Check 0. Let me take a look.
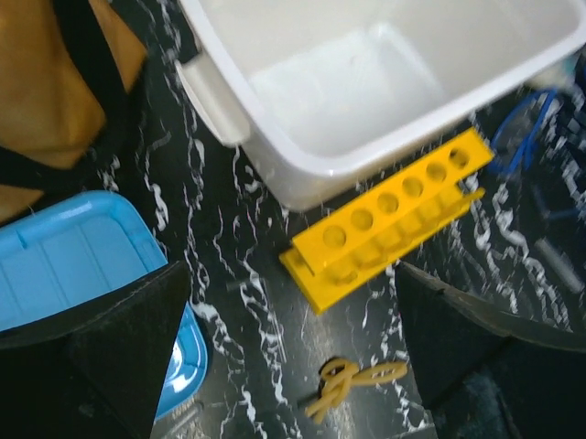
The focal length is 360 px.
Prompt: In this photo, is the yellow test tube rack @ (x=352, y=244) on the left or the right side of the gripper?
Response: right

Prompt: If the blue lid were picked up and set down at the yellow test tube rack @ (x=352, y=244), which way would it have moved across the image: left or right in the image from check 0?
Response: right

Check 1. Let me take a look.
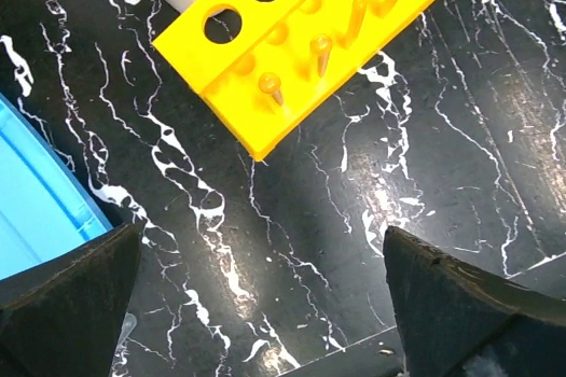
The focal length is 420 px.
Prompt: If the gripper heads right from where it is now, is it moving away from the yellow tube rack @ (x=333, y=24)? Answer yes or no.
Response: no

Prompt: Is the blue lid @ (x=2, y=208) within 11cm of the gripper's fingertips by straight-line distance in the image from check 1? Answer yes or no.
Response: no

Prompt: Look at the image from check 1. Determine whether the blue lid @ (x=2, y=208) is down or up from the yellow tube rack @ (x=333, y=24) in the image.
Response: down

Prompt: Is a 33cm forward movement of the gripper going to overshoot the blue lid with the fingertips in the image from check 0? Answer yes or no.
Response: yes

